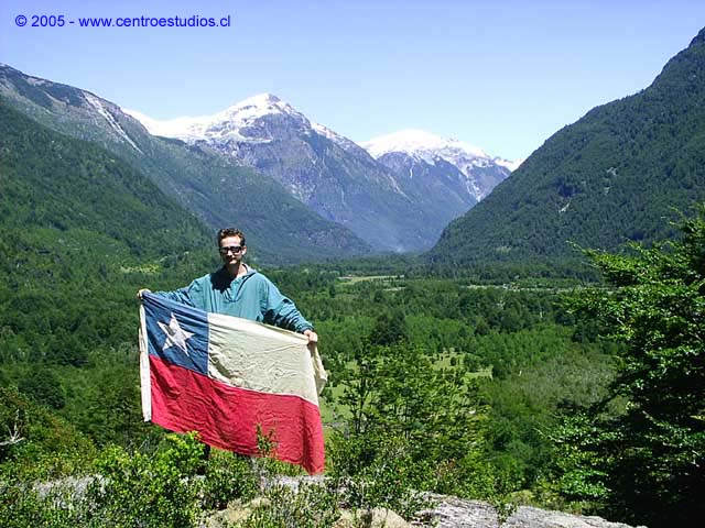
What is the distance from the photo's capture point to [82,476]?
7422mm

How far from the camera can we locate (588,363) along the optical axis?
7119 centimetres

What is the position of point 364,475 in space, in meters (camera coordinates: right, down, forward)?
(0.12, 2.26, 7.01)

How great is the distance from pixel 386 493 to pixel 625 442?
9180mm

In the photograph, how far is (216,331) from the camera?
721cm

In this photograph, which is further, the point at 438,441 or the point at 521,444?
the point at 521,444

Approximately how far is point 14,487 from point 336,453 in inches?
141

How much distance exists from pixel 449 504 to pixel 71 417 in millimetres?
51180

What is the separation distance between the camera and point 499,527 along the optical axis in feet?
24.5

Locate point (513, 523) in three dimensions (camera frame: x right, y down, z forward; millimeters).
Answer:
(1936, 3112, 7902)

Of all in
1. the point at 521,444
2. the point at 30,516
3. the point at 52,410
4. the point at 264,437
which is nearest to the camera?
the point at 30,516

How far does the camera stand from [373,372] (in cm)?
2664

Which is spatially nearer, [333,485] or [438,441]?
[333,485]

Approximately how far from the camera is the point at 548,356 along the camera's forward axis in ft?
261

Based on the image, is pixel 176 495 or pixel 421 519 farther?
pixel 421 519

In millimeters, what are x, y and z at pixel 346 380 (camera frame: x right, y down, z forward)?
(-244, 4681, 26531)

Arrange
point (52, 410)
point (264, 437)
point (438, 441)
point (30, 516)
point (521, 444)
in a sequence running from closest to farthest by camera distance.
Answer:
point (30, 516)
point (264, 437)
point (438, 441)
point (521, 444)
point (52, 410)

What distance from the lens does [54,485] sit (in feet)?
22.4

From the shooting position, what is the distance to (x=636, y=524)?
1216 centimetres

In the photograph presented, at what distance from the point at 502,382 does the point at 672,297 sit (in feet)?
179

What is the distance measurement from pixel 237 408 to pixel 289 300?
132 centimetres

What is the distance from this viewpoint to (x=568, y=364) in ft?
238

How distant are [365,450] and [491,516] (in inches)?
87.1
